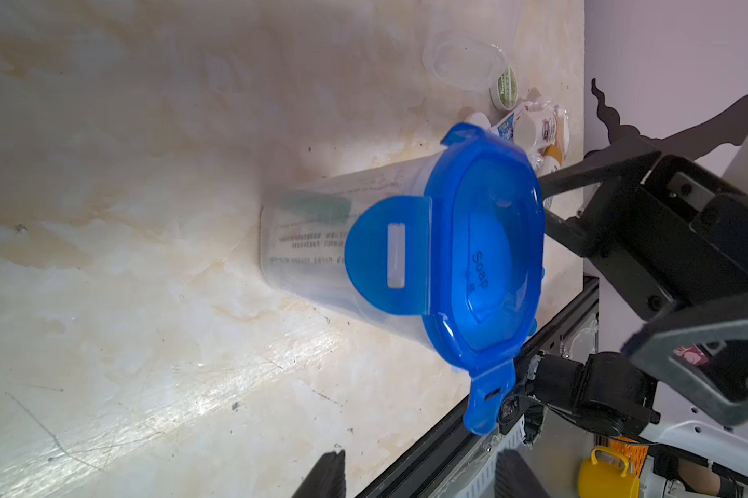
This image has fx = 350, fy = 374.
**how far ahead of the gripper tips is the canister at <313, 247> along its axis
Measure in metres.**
Counting only the direction the gripper points, the canister at <313, 247> is ahead of the jaw tips by 0.089 m.

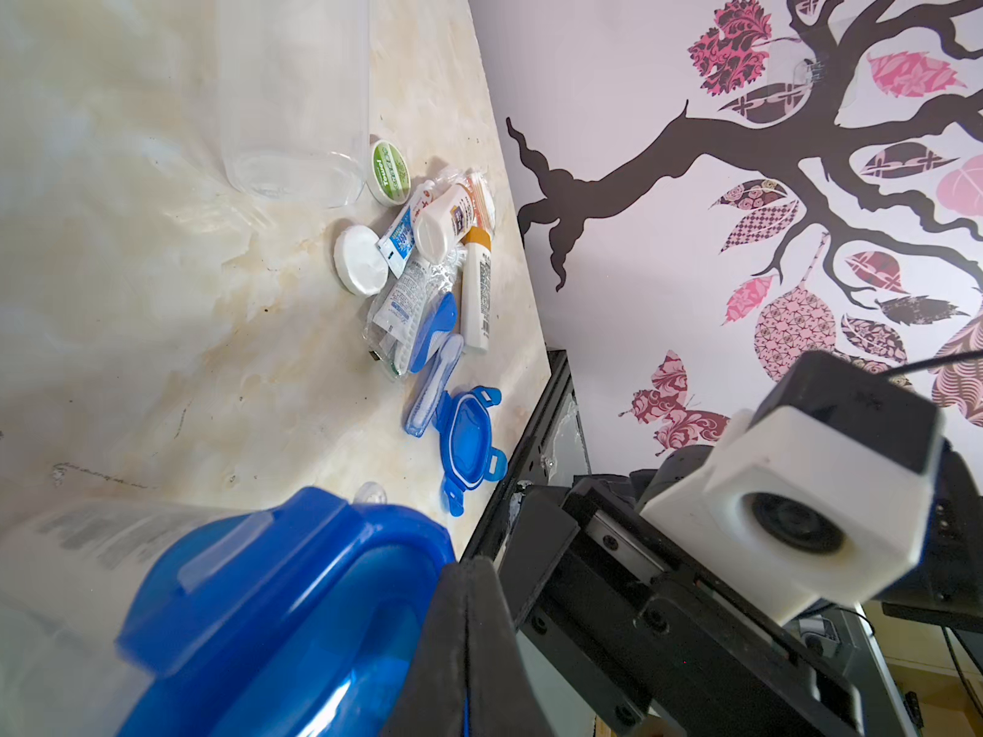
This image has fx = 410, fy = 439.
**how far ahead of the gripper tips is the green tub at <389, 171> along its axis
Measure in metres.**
Counting only the direction the gripper points, the green tub at <389, 171> is ahead of the jaw tips by 0.288 m.

